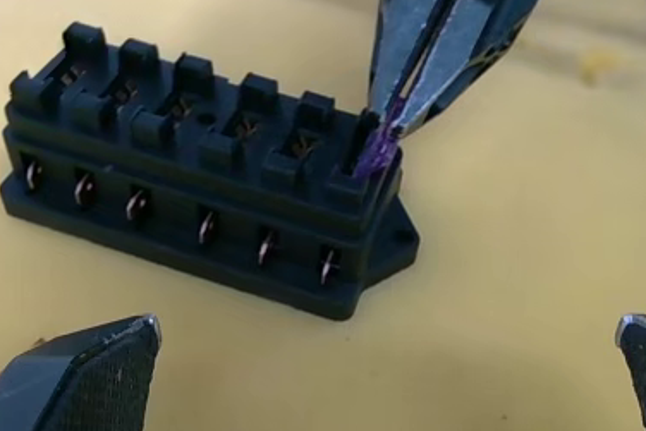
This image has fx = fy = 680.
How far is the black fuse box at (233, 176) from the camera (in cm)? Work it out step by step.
Real size ≈ 10.7 cm
Opposite edges: (7, 104), (416, 235)
Size in the image = sqrt((416 - 7)^2 + (235 - 104)^2) = 429 px
Distance from the camera = focal length * real size / size in the image = 680 * 10.7 / 429 = 17.0 cm
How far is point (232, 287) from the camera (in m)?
0.170
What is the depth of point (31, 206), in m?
0.171
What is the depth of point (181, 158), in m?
0.159
